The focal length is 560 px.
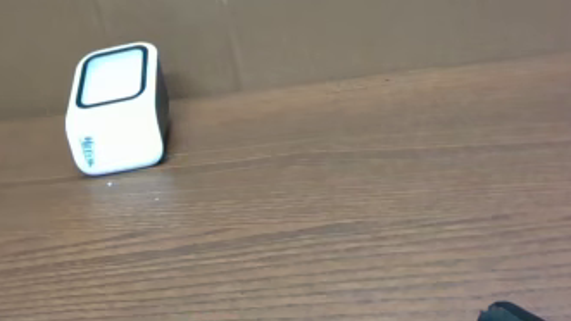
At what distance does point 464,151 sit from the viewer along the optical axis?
463 millimetres

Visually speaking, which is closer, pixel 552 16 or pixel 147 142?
pixel 147 142

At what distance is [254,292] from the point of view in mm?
362

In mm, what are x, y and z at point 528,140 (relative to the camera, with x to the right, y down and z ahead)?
(186, -16, 461)

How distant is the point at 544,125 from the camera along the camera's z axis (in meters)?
0.477

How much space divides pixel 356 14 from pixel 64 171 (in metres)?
0.342

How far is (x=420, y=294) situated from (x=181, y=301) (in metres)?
0.147

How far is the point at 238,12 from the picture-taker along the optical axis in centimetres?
60.2

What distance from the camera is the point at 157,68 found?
1.780ft

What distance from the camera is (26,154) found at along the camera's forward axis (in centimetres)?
59.5

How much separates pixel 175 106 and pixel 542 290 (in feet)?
1.422

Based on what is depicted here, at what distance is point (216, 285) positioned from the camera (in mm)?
374

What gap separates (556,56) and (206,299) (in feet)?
1.407

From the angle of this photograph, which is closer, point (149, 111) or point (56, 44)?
point (149, 111)

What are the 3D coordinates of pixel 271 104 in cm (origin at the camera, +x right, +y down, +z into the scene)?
(-1.7, -6.0, 59.8)

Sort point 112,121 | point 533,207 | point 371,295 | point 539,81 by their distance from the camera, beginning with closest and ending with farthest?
1. point 371,295
2. point 533,207
3. point 112,121
4. point 539,81

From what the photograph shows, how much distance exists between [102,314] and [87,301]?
0.069 ft

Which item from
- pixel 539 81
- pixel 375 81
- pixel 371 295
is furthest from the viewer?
pixel 375 81

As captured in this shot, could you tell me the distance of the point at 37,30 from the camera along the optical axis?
2.107 ft

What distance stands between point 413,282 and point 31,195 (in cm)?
36.2

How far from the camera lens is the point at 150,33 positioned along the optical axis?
0.627m

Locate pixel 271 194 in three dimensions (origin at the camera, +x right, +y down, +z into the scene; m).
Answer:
(-0.013, 0.027, 0.455)

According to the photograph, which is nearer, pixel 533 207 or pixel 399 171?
pixel 533 207
